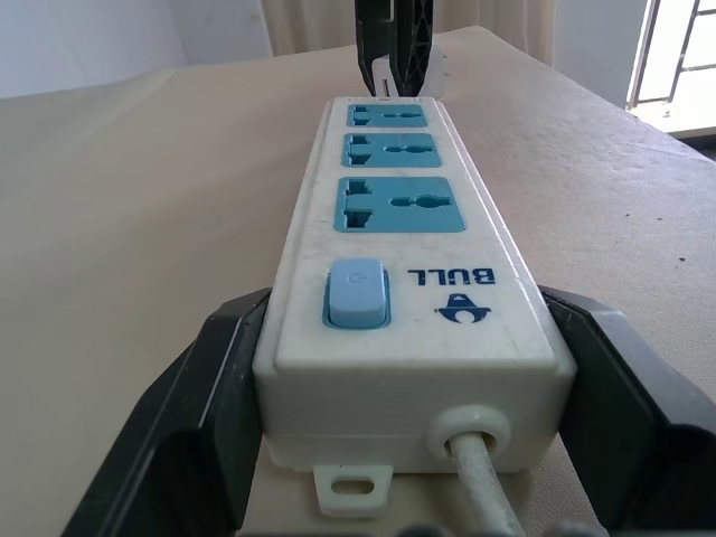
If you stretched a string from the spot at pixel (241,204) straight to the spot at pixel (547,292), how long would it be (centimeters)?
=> Approx. 16.4 centimeters.
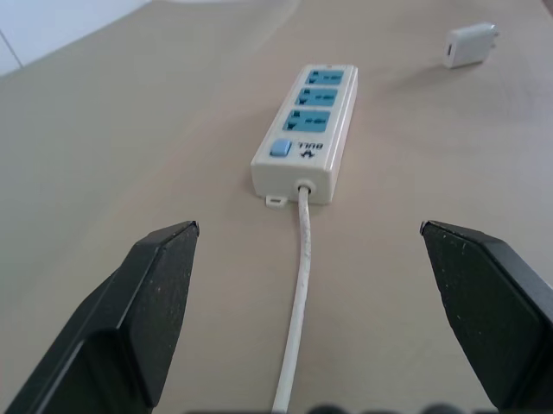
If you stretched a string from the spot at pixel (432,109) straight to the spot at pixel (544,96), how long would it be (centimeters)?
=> Approx. 10.5 centimeters.
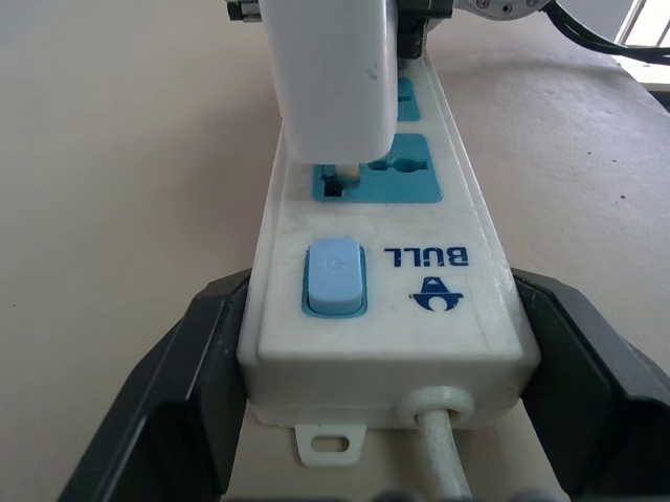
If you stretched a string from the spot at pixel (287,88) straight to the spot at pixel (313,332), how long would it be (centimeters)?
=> Approx. 4.7 centimeters.
